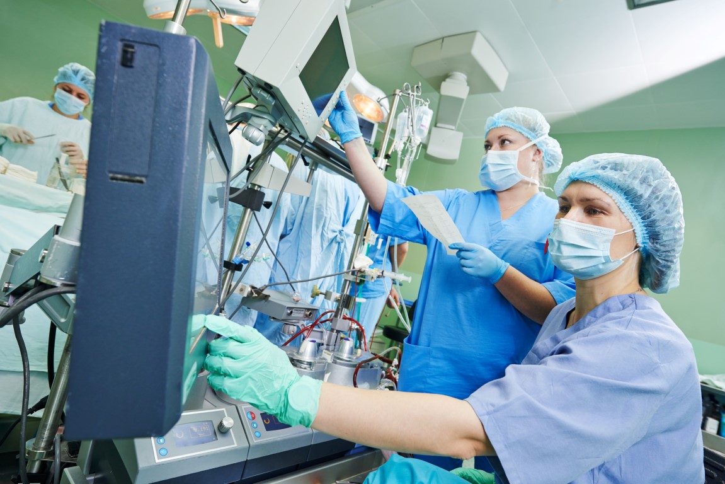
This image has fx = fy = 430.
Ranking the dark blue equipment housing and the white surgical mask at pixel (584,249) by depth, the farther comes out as the white surgical mask.
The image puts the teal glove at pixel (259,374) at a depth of 57.5 centimeters.
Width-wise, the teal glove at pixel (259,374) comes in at 8.5 centimeters.
